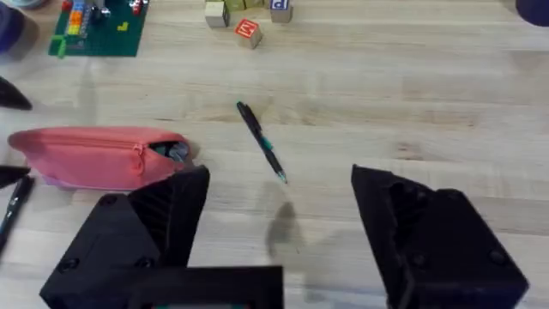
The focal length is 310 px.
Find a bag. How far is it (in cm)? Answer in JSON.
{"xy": [104, 158], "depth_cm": 39.6}
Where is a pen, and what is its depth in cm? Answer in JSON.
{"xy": [246, 114], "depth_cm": 47.2}
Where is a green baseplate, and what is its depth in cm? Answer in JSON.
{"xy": [107, 42], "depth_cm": 54.2}
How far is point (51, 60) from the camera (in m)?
0.55
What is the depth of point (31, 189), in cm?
47.8
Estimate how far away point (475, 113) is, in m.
0.45
